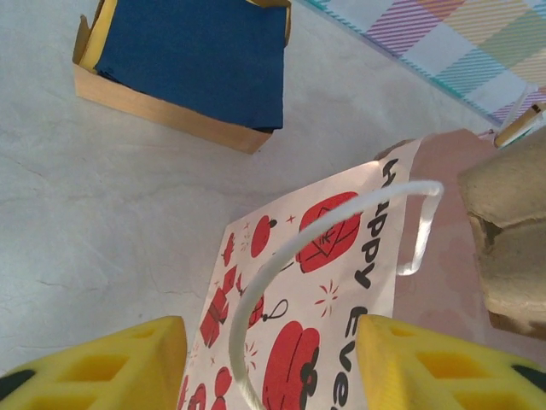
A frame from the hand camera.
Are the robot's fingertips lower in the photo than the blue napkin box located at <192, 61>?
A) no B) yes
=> B
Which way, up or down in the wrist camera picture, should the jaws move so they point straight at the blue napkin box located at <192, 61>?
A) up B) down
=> A
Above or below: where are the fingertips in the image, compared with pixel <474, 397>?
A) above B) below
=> A
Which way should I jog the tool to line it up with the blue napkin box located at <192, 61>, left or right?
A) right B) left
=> B
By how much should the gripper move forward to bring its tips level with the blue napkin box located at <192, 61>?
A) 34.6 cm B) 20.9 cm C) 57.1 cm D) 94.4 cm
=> A
